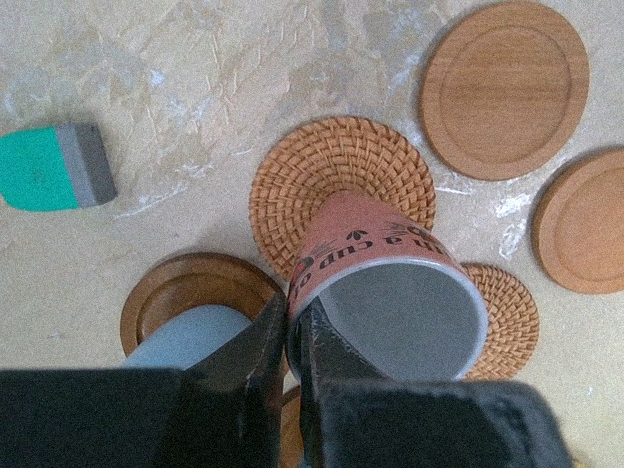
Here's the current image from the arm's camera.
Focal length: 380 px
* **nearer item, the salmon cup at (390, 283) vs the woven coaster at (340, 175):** salmon cup
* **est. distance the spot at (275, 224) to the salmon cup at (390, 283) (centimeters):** 8.0
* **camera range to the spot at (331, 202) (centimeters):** 20.1
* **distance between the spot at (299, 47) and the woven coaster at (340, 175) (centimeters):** 7.1
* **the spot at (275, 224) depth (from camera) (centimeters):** 22.1
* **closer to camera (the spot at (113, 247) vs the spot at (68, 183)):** spot at (68, 183)
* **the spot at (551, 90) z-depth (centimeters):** 20.0
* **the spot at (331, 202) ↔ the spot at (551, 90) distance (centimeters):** 13.2
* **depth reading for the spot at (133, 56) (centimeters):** 19.8
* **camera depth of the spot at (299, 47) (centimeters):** 19.8
